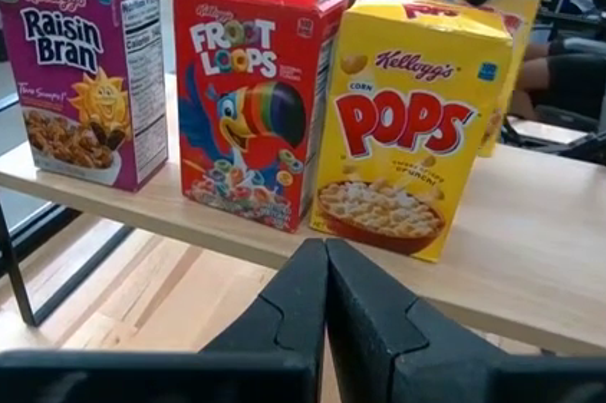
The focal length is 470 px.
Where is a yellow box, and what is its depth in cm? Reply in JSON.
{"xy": [424, 49], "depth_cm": 19.7}
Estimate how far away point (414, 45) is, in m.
0.197
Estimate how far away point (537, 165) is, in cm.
35.3
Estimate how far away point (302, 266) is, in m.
0.087
